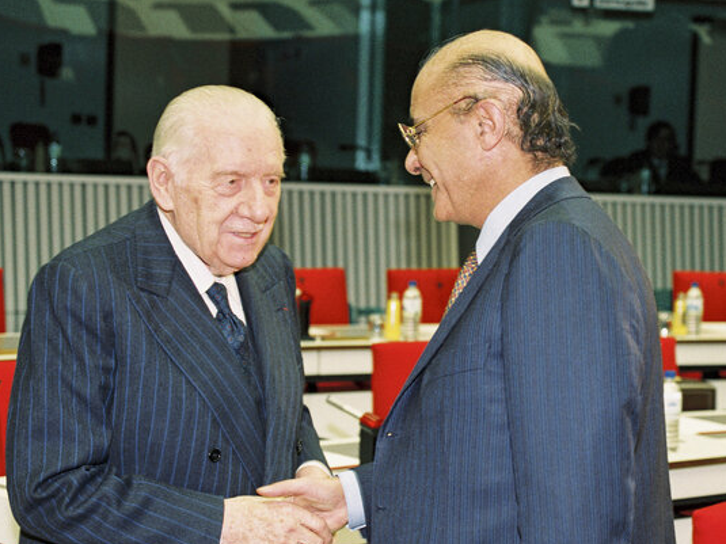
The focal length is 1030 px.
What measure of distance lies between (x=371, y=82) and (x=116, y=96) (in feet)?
7.98

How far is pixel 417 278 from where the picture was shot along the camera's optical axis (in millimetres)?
6382

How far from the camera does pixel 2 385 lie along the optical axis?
3.20 metres

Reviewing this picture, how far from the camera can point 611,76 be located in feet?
33.7

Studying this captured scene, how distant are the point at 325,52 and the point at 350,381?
5.33 m

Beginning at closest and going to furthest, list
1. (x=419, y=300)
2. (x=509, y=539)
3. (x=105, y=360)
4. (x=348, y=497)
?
(x=509, y=539), (x=105, y=360), (x=348, y=497), (x=419, y=300)

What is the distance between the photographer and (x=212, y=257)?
1.87 meters

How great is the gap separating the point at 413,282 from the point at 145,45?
532cm

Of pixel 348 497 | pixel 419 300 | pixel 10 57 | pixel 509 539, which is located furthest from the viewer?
pixel 10 57

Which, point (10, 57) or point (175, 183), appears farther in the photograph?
point (10, 57)

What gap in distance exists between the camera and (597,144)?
10136 mm

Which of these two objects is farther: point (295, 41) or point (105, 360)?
point (295, 41)

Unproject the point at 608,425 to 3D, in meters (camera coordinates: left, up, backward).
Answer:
(-0.33, -0.20, -1.36)

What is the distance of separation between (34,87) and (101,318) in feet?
27.0

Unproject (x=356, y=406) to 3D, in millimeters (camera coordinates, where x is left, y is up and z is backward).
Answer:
(35, -697, -5337)

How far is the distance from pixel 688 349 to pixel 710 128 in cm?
548

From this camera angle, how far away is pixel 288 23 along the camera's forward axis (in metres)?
9.92

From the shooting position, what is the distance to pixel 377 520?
63.6 inches

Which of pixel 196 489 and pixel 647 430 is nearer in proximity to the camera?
pixel 647 430

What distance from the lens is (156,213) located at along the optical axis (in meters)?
1.91

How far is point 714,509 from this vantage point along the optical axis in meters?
2.02

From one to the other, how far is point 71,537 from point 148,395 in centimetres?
26

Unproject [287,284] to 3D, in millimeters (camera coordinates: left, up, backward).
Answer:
(162, -26, -2198)
